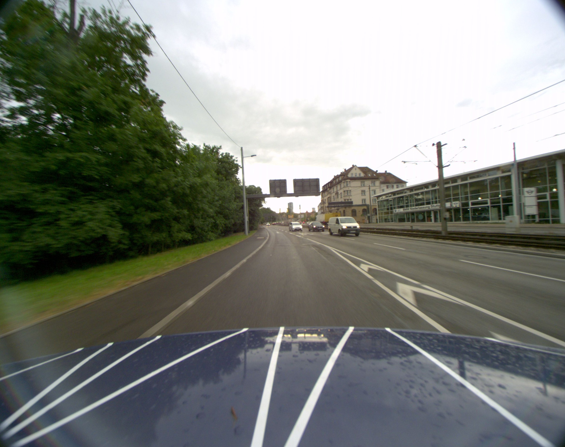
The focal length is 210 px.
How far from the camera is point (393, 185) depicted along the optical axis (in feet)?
252

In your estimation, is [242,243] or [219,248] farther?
[242,243]

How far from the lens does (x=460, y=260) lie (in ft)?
25.1

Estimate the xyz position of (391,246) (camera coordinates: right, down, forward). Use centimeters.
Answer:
(627, 134, 1180)

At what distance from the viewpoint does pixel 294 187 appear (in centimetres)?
3199

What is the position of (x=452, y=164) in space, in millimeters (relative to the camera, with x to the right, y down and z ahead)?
(13192, -4516, 15912)

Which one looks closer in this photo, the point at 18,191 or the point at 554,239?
the point at 18,191

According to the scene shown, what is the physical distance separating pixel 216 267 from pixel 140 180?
6755mm

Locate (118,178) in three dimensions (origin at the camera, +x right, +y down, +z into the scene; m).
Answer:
(-8.33, -2.30, 10.48)

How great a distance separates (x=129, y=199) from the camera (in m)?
10.4

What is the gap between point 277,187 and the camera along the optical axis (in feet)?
104

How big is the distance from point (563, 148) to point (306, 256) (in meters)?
36.9

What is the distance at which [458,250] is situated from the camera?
32.8 ft

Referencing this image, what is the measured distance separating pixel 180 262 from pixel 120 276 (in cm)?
215

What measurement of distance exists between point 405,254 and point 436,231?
1272 cm

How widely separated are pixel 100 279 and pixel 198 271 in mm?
3000

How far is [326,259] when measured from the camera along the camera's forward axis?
337 inches

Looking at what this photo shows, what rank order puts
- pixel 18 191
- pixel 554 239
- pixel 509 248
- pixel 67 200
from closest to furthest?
pixel 18 191, pixel 67 200, pixel 509 248, pixel 554 239

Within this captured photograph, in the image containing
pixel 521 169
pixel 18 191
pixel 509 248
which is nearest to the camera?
pixel 18 191

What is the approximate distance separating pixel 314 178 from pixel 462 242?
22380 mm

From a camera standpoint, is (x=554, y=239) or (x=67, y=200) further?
(x=554, y=239)

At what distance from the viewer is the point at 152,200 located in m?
11.5

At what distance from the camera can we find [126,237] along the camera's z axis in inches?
364
